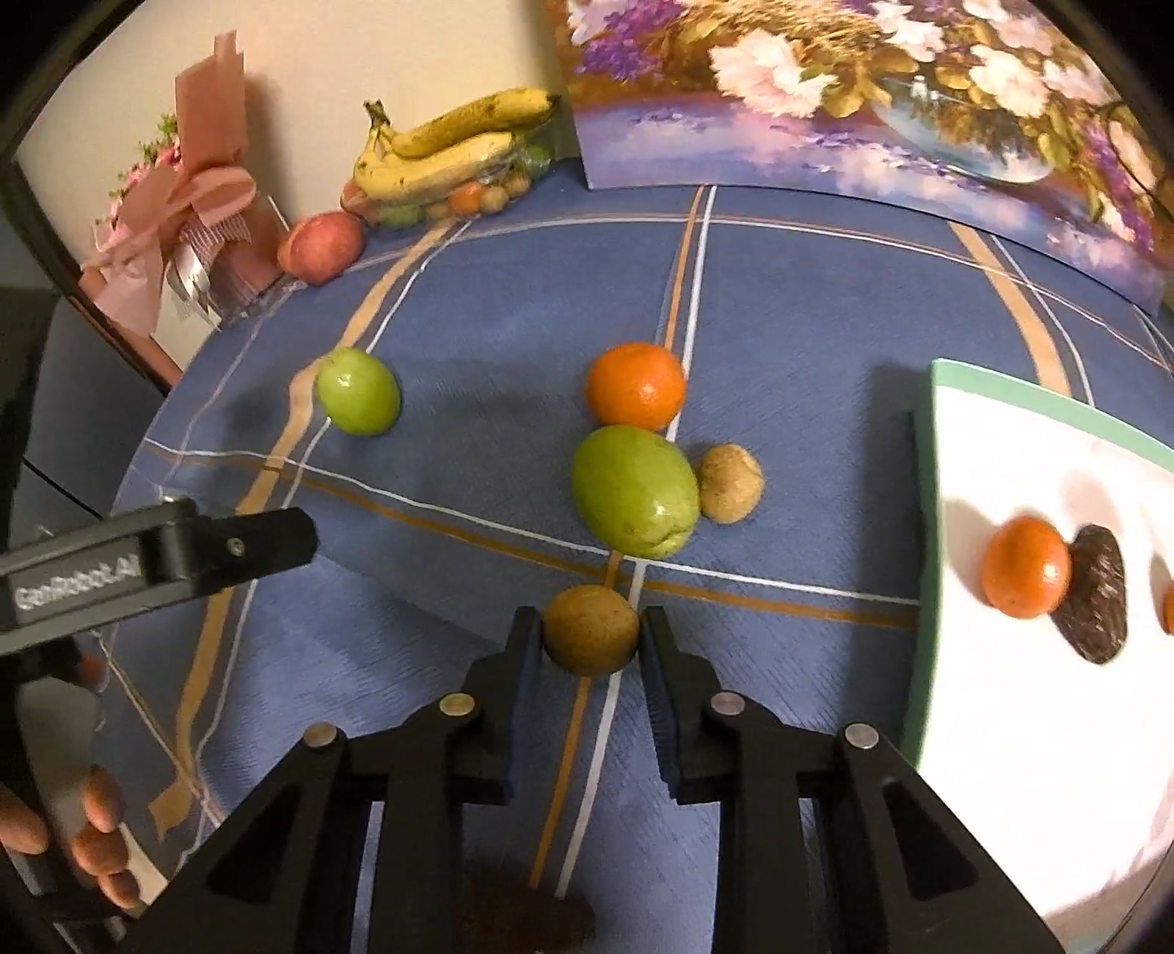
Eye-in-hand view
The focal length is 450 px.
With the gripper opened to 60 mm, will the green fruit at x=633, y=485 fit between the fingers?
(a) No (b) Yes
b
Guess how far the green fruit at x=633, y=485 is from the lens.
(a) 133 mm (b) 63 mm
a
I need the actual distance from the green fruit at x=633, y=485 to the orange at x=637, y=379, not the on-screen one.
(a) 25 mm (b) 46 mm
b
